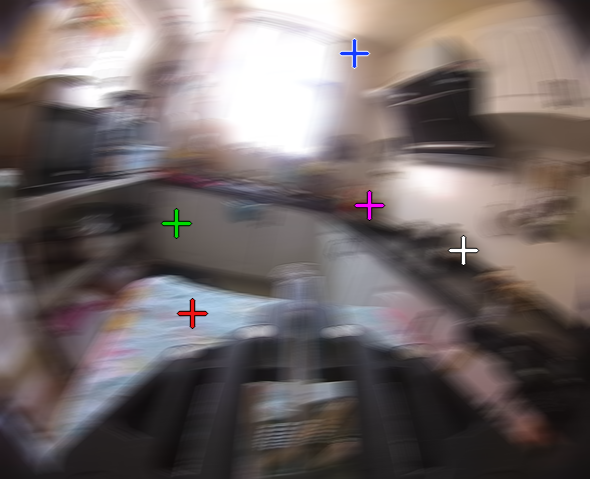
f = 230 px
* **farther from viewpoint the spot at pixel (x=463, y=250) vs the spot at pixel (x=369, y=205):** the spot at pixel (x=369, y=205)
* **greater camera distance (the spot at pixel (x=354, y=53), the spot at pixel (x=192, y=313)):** the spot at pixel (x=354, y=53)
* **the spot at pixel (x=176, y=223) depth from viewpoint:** 1.49 metres
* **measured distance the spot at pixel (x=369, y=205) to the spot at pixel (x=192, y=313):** 1.70 metres
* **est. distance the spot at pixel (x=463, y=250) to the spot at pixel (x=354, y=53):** 2.27 metres
